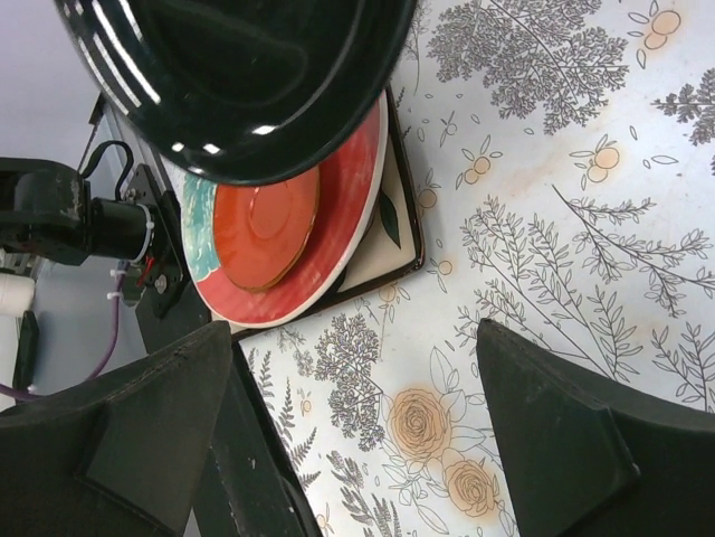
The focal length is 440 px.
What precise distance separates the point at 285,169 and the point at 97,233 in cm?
37.6

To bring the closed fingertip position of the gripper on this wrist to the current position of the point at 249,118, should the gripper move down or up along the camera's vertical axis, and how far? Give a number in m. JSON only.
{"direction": "up", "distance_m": 0.070}

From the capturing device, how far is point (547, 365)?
10.0 centimetres

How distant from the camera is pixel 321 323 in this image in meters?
0.30

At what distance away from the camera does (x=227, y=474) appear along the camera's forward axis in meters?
0.36

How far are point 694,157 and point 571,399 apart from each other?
15.1 cm

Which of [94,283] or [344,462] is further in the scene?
[94,283]

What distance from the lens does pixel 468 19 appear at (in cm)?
25.2

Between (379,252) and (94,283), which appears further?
(94,283)

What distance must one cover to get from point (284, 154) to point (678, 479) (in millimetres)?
122

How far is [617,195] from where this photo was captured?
0.629 feet

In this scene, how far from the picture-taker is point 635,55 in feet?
0.63

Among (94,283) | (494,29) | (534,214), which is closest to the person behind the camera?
(534,214)

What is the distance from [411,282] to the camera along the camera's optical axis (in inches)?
10.16

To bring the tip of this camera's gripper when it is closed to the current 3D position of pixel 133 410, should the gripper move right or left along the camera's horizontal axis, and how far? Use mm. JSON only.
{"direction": "left", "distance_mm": 42}

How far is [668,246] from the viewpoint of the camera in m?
0.18

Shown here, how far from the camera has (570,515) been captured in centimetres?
8.3

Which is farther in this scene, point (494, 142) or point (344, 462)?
point (344, 462)

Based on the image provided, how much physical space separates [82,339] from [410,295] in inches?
22.08

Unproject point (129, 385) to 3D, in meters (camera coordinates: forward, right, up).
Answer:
(0.087, -0.046, -0.022)

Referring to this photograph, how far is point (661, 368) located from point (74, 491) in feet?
0.65

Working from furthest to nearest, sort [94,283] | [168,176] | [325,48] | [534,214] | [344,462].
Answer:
[94,283], [168,176], [344,462], [534,214], [325,48]

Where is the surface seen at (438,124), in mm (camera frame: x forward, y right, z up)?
(258, 47, 87)

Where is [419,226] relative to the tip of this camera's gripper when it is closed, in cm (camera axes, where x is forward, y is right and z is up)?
(8.6, 3.4, 4.4)

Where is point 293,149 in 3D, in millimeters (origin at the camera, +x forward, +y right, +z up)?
(135, -20, 38)

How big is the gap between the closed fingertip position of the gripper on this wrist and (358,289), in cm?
11.1

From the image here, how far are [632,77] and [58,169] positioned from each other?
449 mm
